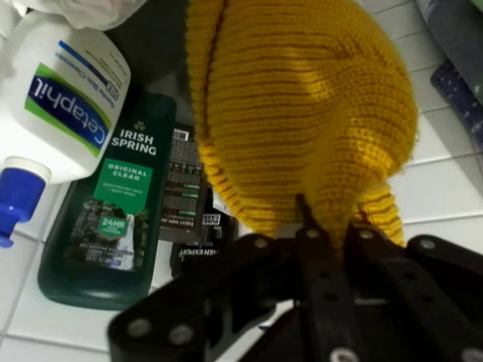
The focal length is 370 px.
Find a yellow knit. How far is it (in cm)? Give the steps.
Pixel: (293, 106)
Endpoints: (194, 126), (417, 126)
Size in the image = 417 − 194 = 223 px
Real size ≈ 9.7 cm
Depth = focal length × real size / size in the image = 370 × 9.7 / 223 = 16.1 cm
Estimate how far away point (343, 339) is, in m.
0.073
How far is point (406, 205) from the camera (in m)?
0.424
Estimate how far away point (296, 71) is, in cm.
15.9
